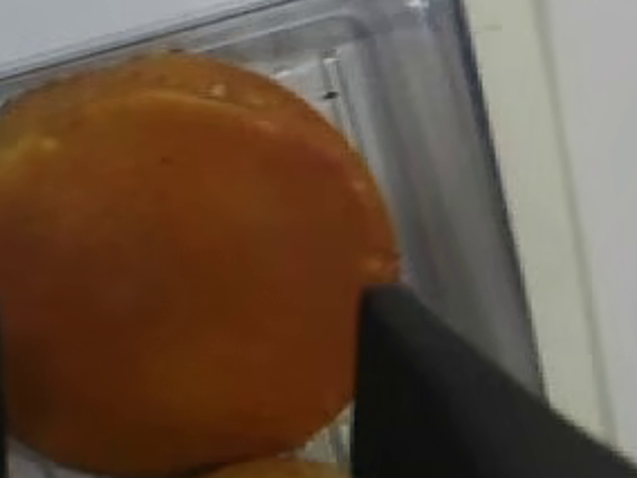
### How far does the camera sit from the plain bun at (x=151, y=214)?
Options: 5in | 19in | 12in | 8in
8in

### Now find how far the plain bun at (x=151, y=214) is from the surface at (x=196, y=423).
Options: 3in | 2in
2in

### Is the surface at (x=155, y=189) nearer the camera than the surface at (x=290, y=39), or is it the reverse?
Options: the surface at (x=290, y=39) | the surface at (x=155, y=189)
the surface at (x=155, y=189)

### Taking the surface at (x=391, y=353) as the reference, how far behind it is the surface at (x=434, y=232) in depth?
Options: 4in | 6in | 8in
6in

### What's the camera's distance to the surface at (x=595, y=234)?
Options: 14in | 10in
10in

